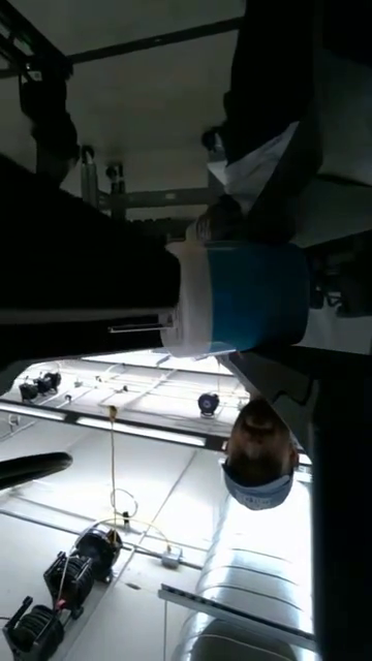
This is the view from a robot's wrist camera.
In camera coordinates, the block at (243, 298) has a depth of 0.09 metres.
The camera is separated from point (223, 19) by 1.47 metres.
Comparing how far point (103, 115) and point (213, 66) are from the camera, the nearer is point (213, 66).
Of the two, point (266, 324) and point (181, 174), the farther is point (181, 174).
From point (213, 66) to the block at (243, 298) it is 2.19 metres.
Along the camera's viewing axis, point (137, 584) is 2.26 metres out.
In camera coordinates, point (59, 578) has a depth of 2.00 metres.
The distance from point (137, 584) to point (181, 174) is 3.34 metres.
